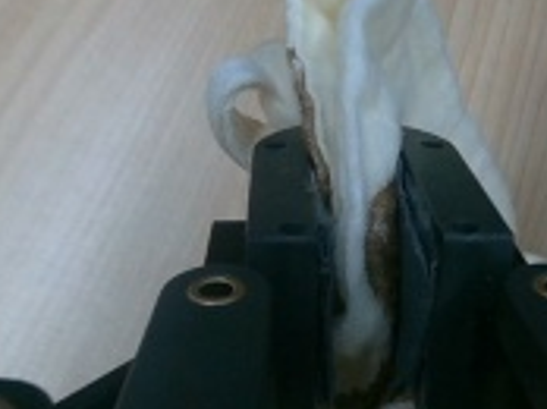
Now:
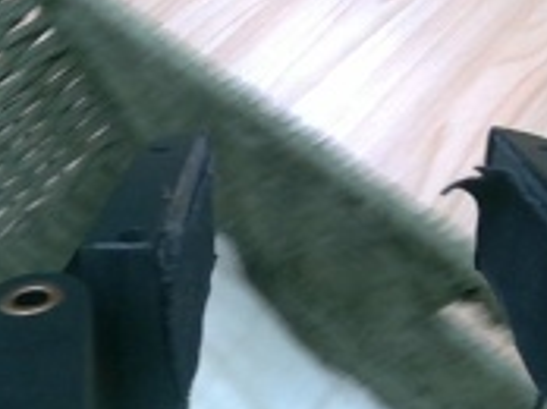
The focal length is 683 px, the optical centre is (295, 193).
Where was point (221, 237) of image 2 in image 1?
out of view
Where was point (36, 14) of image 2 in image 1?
out of view
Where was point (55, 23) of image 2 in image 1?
out of view
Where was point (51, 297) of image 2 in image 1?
on the gripper
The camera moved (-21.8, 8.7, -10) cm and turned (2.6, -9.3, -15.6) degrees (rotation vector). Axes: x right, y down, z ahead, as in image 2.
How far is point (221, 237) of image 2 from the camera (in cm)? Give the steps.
In image 1: out of view, so can't triangulate
Estimated depth ≈ 26.2 cm
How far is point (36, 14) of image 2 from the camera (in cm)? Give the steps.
In image 1: out of view, so can't triangulate
Estimated depth ≈ 20.5 cm
